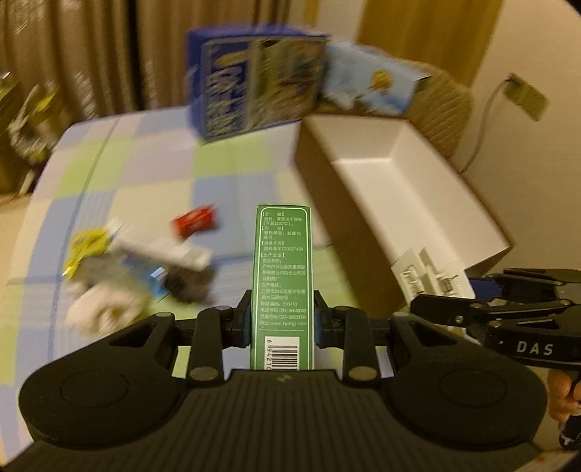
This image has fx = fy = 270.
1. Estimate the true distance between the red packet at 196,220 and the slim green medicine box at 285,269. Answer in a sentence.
Measured in 3D, the distance from the red packet at 196,220 to the slim green medicine box at 285,269 is 26.6 cm.
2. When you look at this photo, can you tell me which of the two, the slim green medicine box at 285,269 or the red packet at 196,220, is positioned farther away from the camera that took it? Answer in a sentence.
When the slim green medicine box at 285,269 and the red packet at 196,220 are compared by camera distance, the farther is the red packet.
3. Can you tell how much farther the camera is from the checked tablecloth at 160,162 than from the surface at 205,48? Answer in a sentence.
The camera's distance to the checked tablecloth at 160,162 is greater than its distance to the surface at 205,48 by 10.8 cm.
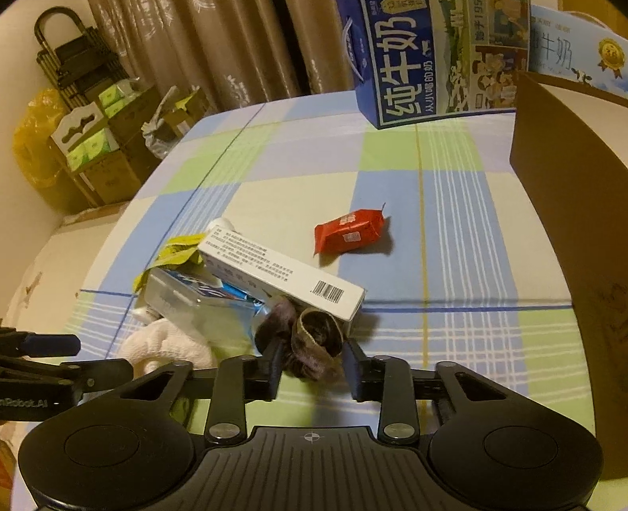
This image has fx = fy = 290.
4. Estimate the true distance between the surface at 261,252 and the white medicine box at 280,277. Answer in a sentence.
Measured in 3D, the distance from the surface at 261,252 to the white medicine box at 280,277 is 2.6 cm.
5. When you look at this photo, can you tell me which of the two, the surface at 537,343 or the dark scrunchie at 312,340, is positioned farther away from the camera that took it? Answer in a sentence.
When the surface at 537,343 and the dark scrunchie at 312,340 are compared by camera distance, the farther is the surface at 537,343.
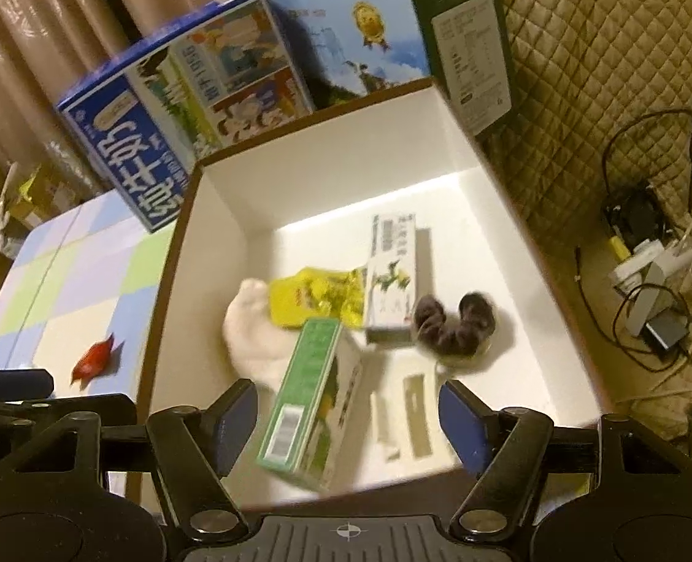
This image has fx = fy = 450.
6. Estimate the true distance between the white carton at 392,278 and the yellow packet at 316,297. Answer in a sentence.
Measured in 3D, the distance from the white carton at 392,278 to the yellow packet at 316,297 is 6.7 cm.
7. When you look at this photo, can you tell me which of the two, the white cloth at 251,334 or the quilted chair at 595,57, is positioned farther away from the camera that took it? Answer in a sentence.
When the white cloth at 251,334 and the quilted chair at 595,57 are compared by camera distance, the farther is the quilted chair.
